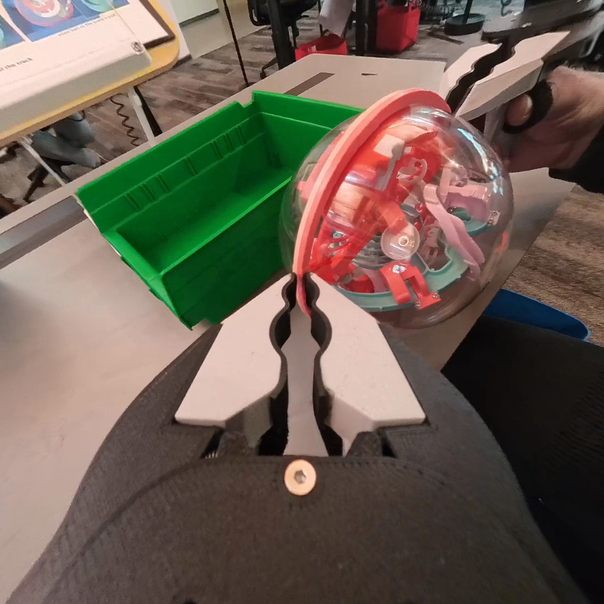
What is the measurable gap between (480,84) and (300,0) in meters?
2.707

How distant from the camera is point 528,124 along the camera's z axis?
0.657 ft

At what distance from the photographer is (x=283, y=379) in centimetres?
7.4

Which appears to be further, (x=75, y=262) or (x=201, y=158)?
(x=75, y=262)

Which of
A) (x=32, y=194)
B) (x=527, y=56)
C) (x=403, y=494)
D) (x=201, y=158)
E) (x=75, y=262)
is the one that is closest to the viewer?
(x=403, y=494)

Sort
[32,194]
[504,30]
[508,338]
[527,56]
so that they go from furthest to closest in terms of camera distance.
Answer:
[32,194] > [508,338] > [504,30] > [527,56]

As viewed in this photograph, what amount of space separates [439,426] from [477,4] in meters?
5.182

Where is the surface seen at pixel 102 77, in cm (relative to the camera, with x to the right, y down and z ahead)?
(-23.2, -26.0, 29.4)

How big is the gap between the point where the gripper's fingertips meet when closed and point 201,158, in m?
0.315

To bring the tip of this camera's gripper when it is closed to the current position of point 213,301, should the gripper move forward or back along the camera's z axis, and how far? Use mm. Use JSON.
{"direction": "forward", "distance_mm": 99}

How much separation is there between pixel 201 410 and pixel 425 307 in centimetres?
12.7

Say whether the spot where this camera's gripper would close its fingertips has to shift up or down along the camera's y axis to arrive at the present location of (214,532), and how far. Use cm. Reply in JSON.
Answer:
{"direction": "down", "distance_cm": 5.4}

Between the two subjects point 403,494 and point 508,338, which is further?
point 508,338

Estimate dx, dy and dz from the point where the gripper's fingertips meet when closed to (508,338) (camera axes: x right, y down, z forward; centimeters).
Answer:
(24.4, 5.8, 14.7)

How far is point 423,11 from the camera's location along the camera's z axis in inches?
114.68

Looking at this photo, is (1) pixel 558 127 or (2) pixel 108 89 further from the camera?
(2) pixel 108 89

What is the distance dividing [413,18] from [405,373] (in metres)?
3.824

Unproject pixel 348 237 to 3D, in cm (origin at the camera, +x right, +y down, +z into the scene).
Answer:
(2.5, -3.5, 13.7)

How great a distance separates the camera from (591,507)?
0.140m

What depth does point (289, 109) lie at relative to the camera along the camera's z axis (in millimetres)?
348

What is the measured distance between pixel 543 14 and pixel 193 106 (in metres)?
3.421

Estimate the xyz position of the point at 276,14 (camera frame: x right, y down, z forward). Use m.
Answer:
(-0.171, -1.968, 1.734)

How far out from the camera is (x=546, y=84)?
0.188m

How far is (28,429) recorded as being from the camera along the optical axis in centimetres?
24.8

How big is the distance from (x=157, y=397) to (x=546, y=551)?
87 millimetres

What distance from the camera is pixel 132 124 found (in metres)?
2.720

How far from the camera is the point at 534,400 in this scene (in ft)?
0.818
